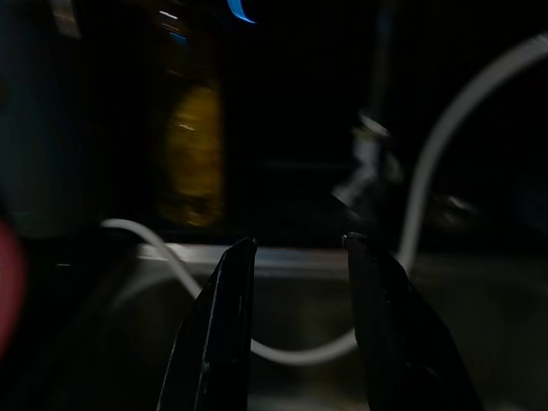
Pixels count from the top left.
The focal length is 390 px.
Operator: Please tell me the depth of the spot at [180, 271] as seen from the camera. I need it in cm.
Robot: 40 centimetres.
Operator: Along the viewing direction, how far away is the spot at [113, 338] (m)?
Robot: 0.38 metres.
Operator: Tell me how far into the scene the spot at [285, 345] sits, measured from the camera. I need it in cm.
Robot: 42 centimetres.
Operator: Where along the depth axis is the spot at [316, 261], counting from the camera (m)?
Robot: 0.41 metres.
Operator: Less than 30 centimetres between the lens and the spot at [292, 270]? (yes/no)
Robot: No.
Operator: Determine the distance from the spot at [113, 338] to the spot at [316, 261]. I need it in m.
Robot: 0.22 metres.
